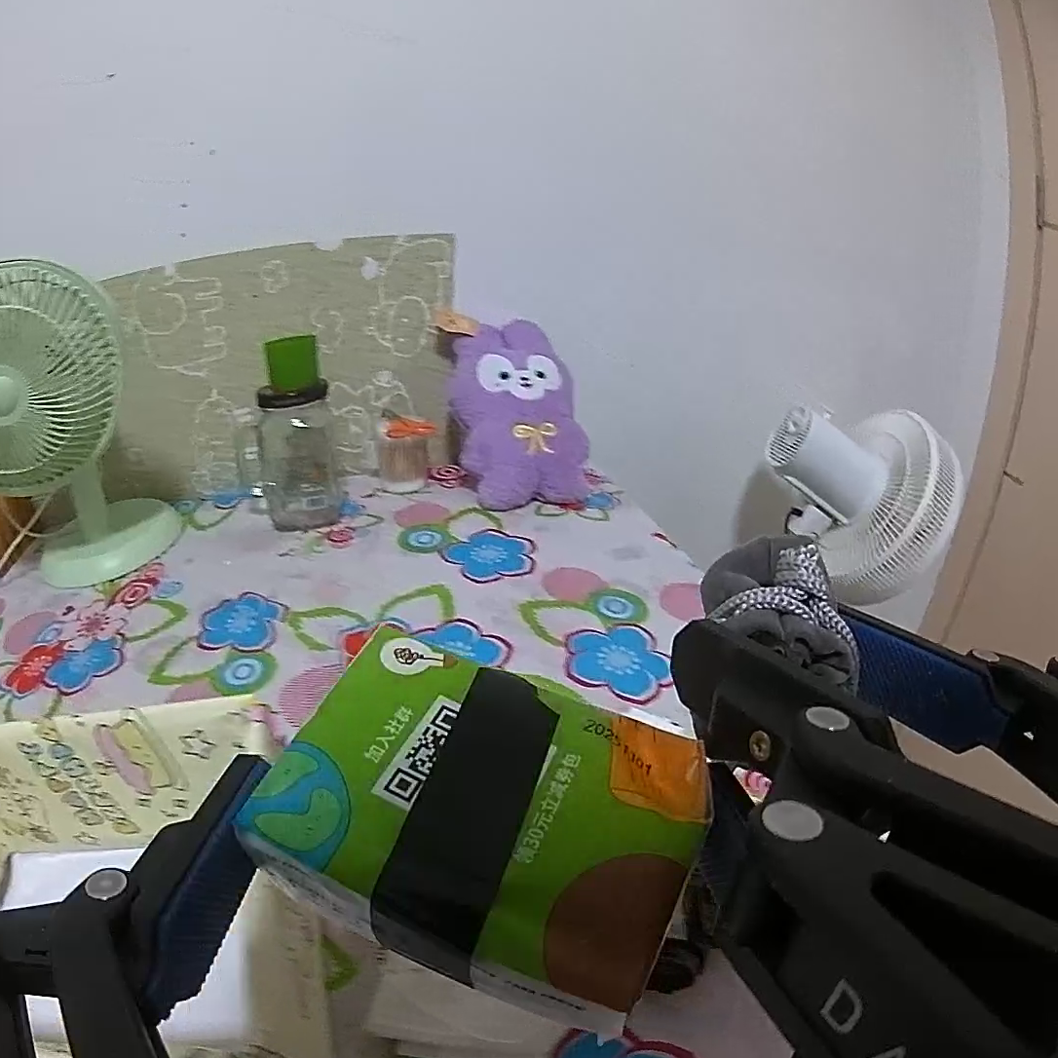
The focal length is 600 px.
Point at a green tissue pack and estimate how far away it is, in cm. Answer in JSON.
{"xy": [481, 818], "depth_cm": 9.2}
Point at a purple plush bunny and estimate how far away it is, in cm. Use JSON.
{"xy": [525, 419], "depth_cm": 59.2}
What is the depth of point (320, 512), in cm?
57.9
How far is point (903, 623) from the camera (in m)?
1.10
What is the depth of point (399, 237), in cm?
57.5
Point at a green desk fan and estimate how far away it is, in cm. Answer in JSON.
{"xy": [23, 409], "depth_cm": 36.8}
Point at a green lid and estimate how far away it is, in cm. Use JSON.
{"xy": [292, 363], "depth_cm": 50.9}
